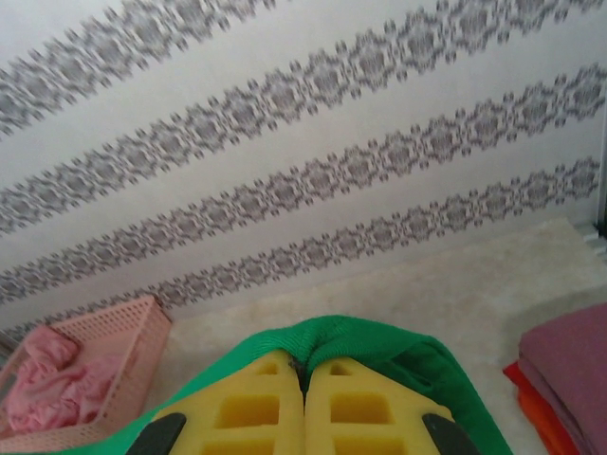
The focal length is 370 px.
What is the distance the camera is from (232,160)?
21.47 inches

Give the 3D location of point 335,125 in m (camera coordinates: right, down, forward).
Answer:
(0.043, -0.144, 0.507)

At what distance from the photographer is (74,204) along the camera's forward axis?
0.60m

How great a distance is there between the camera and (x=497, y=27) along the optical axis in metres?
0.42

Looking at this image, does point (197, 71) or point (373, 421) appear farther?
point (197, 71)

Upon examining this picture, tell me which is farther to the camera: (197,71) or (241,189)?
(241,189)

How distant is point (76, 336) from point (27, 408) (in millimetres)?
172

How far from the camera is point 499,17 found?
1.372 ft

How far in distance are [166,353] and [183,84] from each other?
49.4cm

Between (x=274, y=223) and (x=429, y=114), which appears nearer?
(x=429, y=114)

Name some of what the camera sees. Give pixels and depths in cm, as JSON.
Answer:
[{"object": "folded dusty mauve shirt", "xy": [570, 359], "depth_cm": 35.6}]

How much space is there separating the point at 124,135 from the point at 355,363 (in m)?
0.54

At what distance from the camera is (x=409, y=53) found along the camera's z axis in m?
0.45

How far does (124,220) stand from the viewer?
620mm

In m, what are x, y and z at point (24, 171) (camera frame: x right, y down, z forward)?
(-0.430, -0.093, 0.568)

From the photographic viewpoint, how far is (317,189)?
569 mm

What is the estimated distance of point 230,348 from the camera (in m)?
0.66

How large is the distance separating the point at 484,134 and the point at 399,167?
0.390 feet
